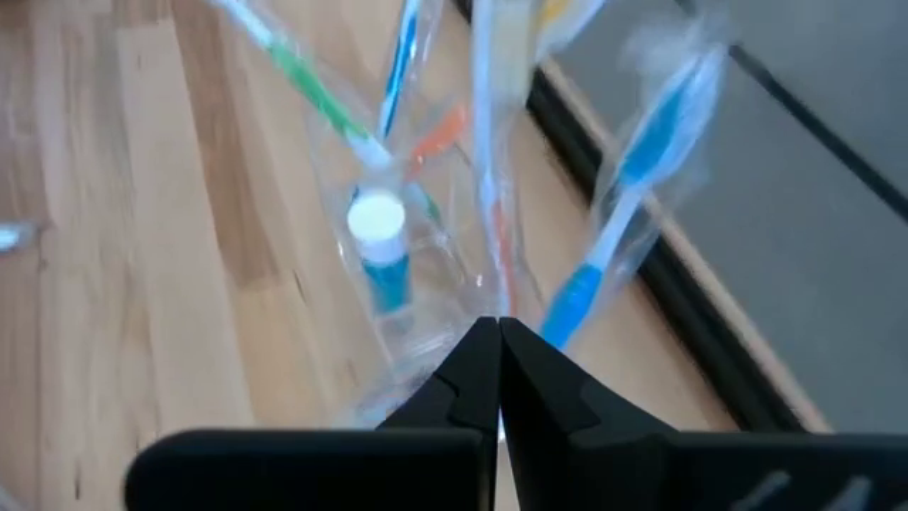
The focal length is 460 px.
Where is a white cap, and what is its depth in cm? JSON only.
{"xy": [376, 217], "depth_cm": 17.8}
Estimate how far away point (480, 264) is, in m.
0.276
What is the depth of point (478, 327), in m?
0.098
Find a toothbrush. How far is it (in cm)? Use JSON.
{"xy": [288, 61], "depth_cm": 21.2}
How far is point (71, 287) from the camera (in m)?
0.260
